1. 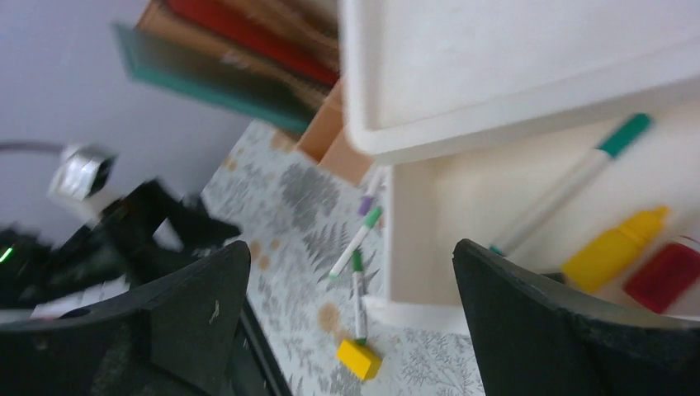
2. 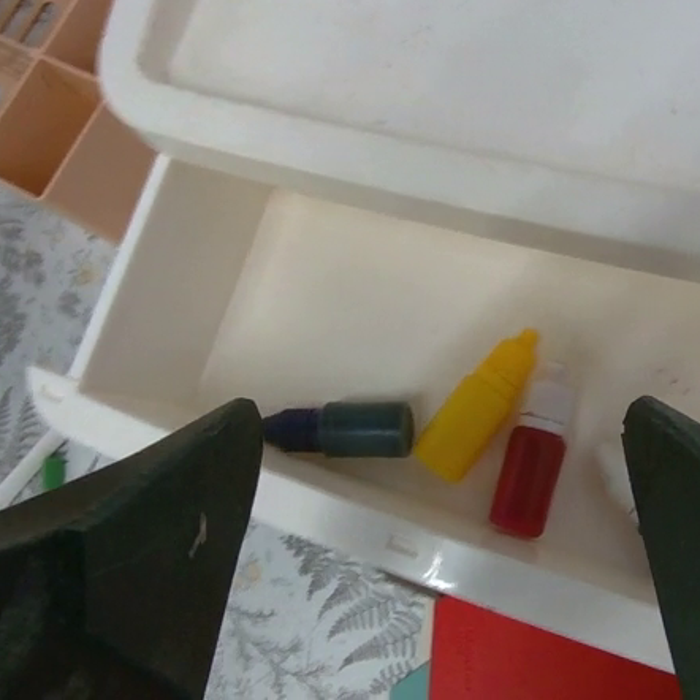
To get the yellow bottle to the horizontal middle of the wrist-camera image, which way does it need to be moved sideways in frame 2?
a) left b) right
a)
